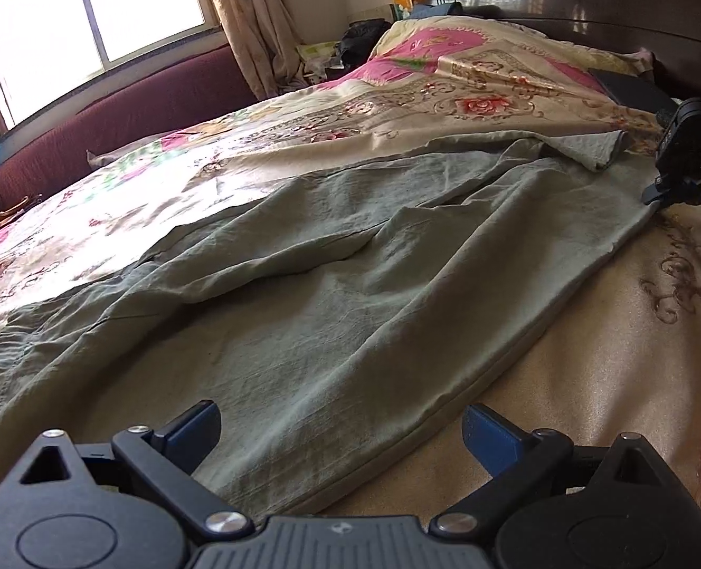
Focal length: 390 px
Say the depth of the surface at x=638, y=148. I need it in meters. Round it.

around 0.39 m

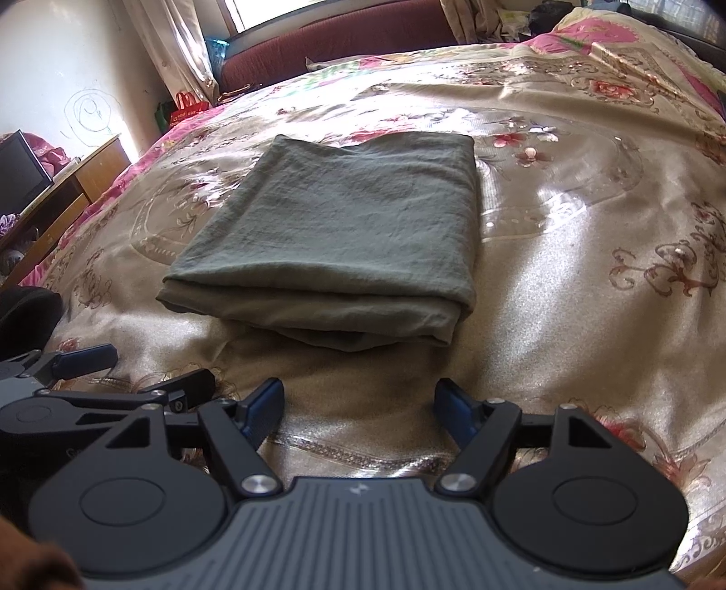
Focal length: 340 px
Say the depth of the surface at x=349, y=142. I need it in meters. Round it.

around 0.40 m

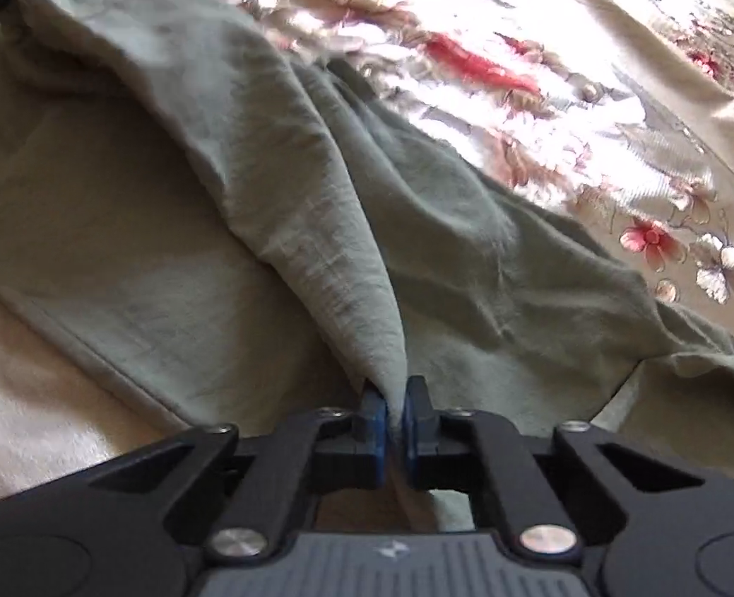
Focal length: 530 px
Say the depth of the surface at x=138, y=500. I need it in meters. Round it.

around 0.06 m

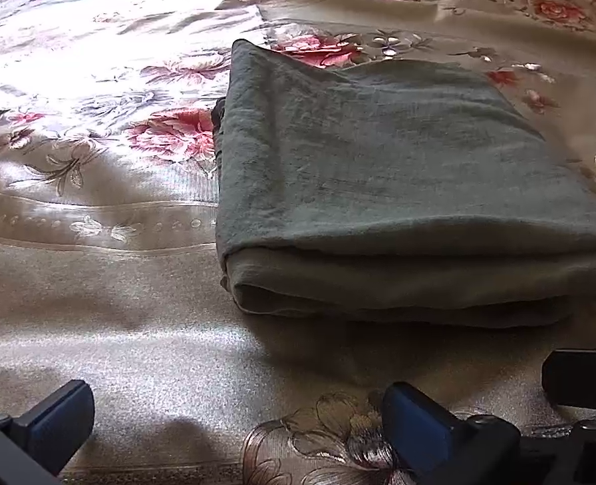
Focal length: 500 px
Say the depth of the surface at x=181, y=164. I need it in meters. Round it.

around 0.29 m

